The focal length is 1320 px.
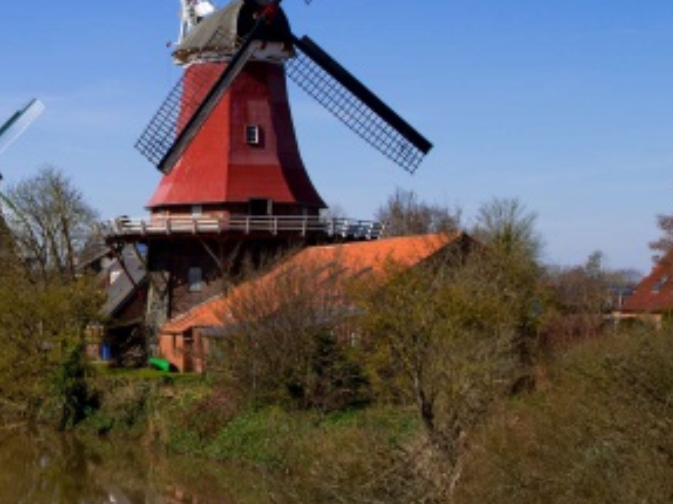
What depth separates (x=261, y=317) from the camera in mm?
24418

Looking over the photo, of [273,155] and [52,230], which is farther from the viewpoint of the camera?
[52,230]

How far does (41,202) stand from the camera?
4066 centimetres

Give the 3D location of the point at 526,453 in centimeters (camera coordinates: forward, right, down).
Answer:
(1564, 213, 231)

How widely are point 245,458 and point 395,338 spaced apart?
17.1 feet

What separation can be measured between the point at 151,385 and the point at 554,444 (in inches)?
594

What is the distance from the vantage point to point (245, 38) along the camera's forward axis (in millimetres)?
31691

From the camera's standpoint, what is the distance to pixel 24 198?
4091 centimetres

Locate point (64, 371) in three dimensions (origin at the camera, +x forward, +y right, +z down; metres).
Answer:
(28.64, -6.00, 2.65)

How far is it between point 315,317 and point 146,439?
5123 mm

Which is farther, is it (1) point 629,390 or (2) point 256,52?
(2) point 256,52

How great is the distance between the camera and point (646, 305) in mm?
39772

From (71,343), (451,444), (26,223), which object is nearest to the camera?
(451,444)

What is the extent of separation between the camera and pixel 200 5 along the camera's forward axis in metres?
34.3

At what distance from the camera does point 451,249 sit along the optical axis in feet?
86.5

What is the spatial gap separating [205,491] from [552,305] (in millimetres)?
7824

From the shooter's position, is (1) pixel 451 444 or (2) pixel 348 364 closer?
(1) pixel 451 444

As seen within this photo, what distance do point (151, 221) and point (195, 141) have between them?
2.29m

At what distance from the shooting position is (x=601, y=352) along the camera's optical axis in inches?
613

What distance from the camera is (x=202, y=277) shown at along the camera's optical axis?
33.7 meters

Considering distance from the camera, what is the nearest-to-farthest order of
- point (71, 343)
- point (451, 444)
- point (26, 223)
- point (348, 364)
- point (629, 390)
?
point (629, 390)
point (451, 444)
point (348, 364)
point (71, 343)
point (26, 223)

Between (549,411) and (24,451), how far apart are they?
14743 mm

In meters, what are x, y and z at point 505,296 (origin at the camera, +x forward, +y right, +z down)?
(22.24, 2.71, 0.73)
